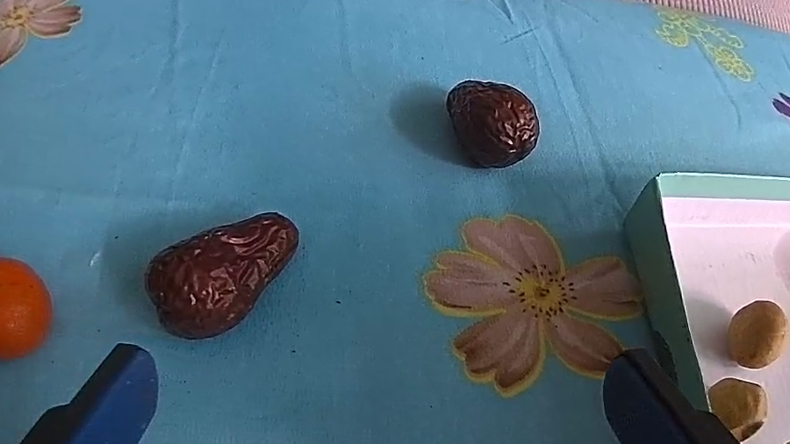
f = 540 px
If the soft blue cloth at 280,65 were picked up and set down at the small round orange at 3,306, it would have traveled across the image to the left.
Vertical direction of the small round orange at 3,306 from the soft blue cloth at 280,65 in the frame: down
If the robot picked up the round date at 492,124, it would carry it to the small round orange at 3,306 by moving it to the left in the frame.
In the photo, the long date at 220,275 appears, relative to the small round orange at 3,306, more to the right.
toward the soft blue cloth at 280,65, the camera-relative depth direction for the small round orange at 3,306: farther
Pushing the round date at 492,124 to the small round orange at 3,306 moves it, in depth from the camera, closer
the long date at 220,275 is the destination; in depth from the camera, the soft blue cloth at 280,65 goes closer
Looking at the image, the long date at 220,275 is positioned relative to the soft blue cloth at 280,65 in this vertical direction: down.
